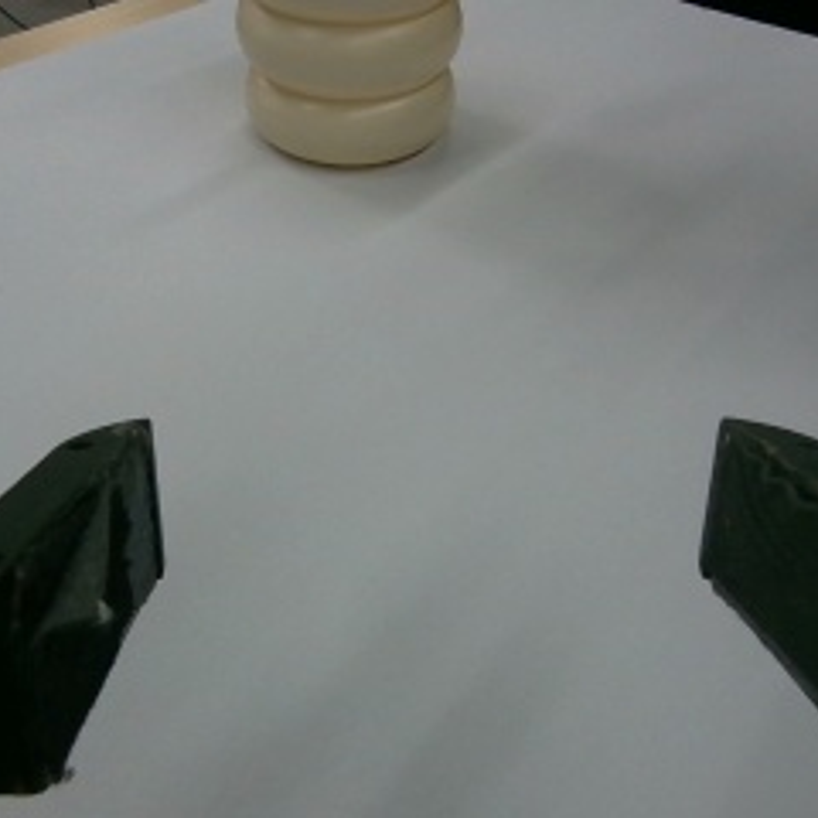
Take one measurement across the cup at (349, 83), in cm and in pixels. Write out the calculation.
True span: about 9.4 cm
Edges: (247, 83), (451, 83)
Apparent span = 451 - 247 = 204 px
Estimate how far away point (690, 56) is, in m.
0.46
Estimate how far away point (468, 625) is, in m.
0.20
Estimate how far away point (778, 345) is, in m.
0.28
